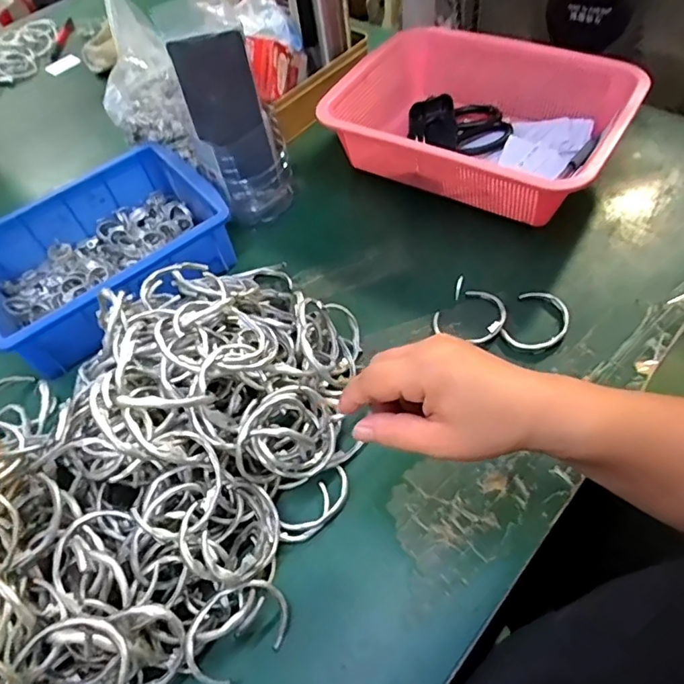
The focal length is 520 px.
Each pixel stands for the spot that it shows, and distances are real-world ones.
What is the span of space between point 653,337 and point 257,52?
0.508m

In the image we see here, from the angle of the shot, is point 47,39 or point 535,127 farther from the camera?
point 47,39

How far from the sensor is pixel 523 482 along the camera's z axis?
0.388m

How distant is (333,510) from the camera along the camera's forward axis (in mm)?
387

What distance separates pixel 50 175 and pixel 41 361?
423 mm

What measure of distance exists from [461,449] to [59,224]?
19.76 inches

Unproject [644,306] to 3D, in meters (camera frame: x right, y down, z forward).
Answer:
(0.272, -0.032, 0.464)

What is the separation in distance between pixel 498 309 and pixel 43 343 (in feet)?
1.353

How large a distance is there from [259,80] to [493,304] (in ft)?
1.236

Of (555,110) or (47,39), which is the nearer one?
(555,110)

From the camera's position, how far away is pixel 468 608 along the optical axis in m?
0.347

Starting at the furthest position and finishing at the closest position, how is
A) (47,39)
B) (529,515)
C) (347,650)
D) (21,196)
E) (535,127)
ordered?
1. (47,39)
2. (21,196)
3. (535,127)
4. (529,515)
5. (347,650)

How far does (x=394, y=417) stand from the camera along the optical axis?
30.5cm

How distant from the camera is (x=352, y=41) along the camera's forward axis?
684 millimetres

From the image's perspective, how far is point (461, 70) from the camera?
63.4 centimetres

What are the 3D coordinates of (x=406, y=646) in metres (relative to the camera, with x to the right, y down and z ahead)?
(0.043, 0.200, 0.338)

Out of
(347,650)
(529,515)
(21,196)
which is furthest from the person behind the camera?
(21,196)

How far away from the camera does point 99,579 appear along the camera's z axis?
322 mm

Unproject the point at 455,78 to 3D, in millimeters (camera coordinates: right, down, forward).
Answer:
(140, -327, 640)

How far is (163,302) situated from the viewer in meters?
0.438

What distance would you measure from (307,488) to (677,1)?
0.738 metres

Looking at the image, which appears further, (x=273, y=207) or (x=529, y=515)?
(x=273, y=207)

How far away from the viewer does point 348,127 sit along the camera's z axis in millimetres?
543
